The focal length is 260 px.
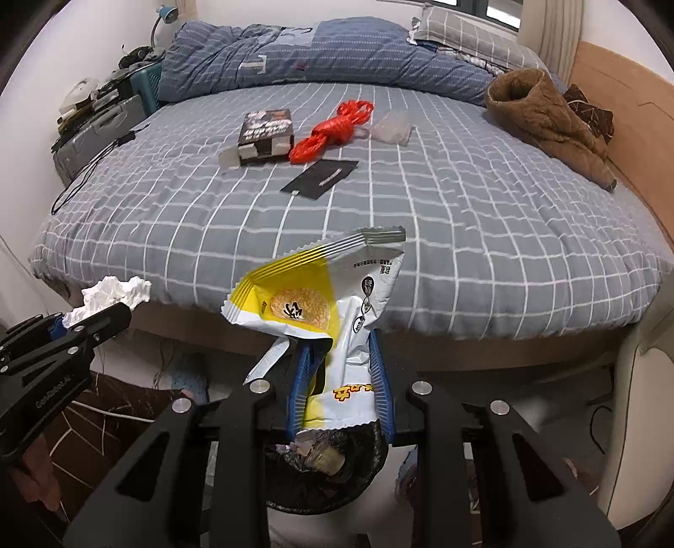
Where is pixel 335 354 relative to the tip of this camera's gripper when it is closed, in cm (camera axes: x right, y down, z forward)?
(-0.4, -0.5, -2.9)

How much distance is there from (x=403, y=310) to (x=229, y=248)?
20.0 centimetres

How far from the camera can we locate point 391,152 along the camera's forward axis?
15.85 inches

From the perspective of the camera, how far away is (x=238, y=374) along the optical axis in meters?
0.666

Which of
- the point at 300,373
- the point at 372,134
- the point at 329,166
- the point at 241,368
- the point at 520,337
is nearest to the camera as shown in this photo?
the point at 300,373

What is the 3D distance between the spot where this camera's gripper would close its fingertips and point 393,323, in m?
0.148

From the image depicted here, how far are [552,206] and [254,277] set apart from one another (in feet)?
1.564

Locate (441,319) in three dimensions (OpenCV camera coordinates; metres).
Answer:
(0.105, 0.048, 0.262)

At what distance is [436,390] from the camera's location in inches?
2.82

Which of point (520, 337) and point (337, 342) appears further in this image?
point (520, 337)

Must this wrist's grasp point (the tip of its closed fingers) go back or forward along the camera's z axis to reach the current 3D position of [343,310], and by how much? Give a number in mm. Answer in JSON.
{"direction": "back", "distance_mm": 20}

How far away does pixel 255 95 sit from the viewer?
0.740m

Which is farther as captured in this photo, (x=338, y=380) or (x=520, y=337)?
(x=520, y=337)

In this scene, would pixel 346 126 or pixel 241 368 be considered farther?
pixel 241 368

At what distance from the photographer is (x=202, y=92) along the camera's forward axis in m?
0.806

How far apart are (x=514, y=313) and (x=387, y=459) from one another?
1.747 ft

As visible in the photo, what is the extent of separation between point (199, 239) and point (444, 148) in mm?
446

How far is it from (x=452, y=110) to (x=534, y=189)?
1.585ft

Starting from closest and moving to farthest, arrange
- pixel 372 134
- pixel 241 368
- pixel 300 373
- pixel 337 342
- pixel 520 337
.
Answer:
pixel 300 373
pixel 337 342
pixel 520 337
pixel 372 134
pixel 241 368

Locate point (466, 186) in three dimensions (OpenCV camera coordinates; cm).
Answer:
(19.0, -13.6, 35.2)

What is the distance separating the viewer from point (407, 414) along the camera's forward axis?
0.213ft

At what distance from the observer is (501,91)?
541mm

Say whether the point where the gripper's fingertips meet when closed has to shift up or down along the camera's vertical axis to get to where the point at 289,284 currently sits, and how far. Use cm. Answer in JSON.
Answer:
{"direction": "up", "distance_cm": 3.3}

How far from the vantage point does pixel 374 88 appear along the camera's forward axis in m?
0.777

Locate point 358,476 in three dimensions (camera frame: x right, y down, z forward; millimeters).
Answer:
(25, 338, 339)

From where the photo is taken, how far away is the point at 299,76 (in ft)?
2.597

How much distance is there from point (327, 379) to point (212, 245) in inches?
9.41
